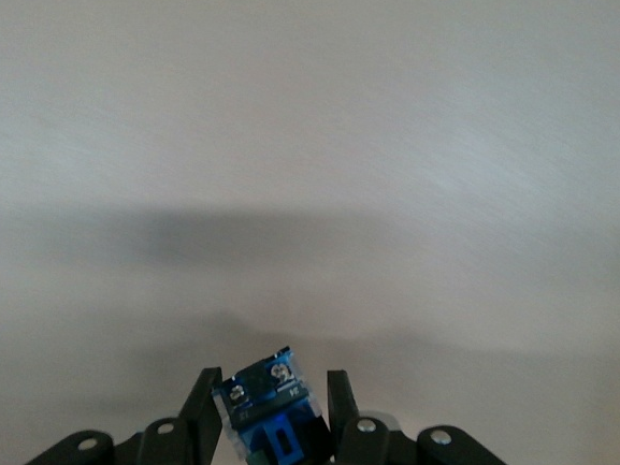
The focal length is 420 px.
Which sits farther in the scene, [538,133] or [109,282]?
[109,282]

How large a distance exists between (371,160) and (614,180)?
4.53 inches

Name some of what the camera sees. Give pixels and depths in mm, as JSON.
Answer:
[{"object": "button", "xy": [265, 388], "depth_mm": 135}]

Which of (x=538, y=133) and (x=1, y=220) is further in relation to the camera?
(x=1, y=220)

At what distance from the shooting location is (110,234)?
0.730ft

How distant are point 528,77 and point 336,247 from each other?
12.2 centimetres

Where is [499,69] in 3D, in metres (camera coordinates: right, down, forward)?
(0.090, -0.078, 0.200)

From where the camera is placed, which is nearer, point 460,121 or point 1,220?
point 460,121

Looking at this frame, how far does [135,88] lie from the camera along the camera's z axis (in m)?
0.22

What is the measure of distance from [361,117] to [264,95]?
5.0 centimetres

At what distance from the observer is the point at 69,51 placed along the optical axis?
21.7cm

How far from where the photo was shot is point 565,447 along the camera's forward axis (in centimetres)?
21.0

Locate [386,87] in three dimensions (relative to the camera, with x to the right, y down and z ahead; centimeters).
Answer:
(3.7, -7.1, 20.5)

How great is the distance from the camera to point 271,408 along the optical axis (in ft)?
0.43

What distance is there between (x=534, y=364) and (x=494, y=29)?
16.5 centimetres

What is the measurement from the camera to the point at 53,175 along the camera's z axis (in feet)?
0.73

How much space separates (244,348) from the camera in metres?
0.22

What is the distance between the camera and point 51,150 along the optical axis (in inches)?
8.74
